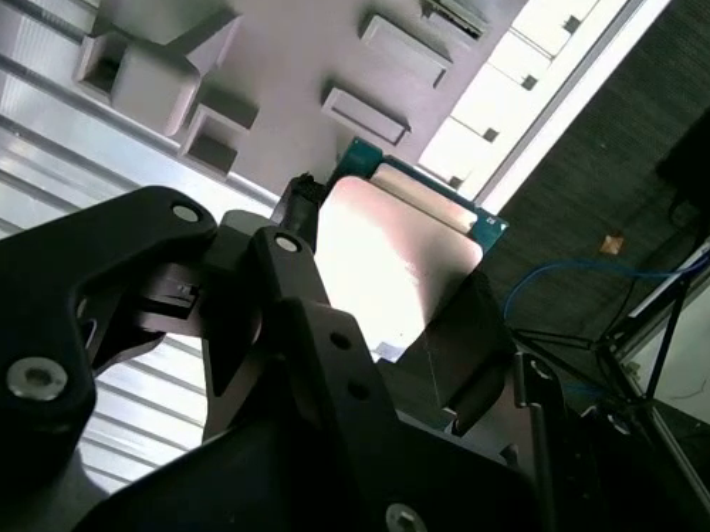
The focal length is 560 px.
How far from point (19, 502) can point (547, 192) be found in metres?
1.357

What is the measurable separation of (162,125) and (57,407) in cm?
18.9

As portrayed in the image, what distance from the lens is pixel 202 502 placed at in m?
0.064

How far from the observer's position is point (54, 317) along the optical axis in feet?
0.239

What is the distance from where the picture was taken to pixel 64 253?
0.276 ft

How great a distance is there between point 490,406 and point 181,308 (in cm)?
7.0

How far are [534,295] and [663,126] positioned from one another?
1.595ft

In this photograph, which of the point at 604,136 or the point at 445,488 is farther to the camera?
the point at 604,136

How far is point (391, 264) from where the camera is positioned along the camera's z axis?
154 mm

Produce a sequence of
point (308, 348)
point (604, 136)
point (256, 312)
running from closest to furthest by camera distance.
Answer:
point (308, 348) < point (256, 312) < point (604, 136)

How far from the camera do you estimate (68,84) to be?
0.362 meters

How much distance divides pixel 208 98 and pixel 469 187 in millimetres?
186

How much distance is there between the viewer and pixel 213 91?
359mm

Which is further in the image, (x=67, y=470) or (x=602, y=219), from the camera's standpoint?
(x=602, y=219)

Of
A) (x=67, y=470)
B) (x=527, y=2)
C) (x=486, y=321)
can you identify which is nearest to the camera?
(x=67, y=470)

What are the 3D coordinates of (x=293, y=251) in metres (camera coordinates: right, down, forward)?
(-0.013, -0.003, 0.114)

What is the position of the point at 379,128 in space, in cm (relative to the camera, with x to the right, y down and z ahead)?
(1.6, -8.8, 36.6)

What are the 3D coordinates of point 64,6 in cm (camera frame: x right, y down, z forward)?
(-17.4, -15.6, 33.5)

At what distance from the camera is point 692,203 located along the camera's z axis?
1.238 meters

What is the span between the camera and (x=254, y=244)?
0.113m

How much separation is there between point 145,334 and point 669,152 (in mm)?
1401

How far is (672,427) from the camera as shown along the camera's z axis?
5.241ft

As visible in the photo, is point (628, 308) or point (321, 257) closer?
point (321, 257)
